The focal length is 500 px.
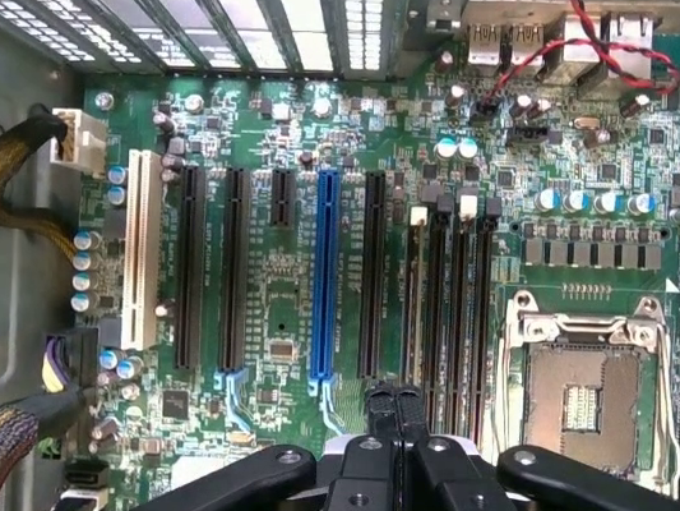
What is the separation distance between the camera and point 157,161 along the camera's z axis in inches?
8.72

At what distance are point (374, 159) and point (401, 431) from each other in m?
0.133

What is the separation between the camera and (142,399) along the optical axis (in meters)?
0.231

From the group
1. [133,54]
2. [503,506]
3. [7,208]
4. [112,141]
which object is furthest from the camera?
[112,141]

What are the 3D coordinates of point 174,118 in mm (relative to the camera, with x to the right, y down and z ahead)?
(-75, -63, 231)

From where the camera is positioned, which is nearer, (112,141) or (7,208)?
(7,208)

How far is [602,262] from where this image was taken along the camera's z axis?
0.699 ft

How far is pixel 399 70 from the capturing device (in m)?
0.223

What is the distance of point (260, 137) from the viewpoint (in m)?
0.229

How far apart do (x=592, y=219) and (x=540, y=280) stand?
0.036m

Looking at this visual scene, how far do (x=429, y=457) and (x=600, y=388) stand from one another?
5.82 inches

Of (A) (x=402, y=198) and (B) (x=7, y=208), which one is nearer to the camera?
(B) (x=7, y=208)

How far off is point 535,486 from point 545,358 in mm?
135

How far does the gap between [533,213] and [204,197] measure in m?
0.147

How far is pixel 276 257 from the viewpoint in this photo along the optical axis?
0.748ft

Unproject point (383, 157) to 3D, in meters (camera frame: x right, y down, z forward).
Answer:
(0.020, -0.044, 0.226)

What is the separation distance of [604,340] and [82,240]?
235mm

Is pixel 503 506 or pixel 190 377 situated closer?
pixel 503 506

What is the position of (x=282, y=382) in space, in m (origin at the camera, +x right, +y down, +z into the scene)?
(-0.026, 0.057, 0.227)

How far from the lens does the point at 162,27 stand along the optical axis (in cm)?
18.6

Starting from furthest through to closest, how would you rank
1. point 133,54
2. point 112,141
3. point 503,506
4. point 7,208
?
point 112,141, point 133,54, point 7,208, point 503,506

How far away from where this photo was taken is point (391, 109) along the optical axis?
0.741 feet

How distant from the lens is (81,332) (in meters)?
0.218
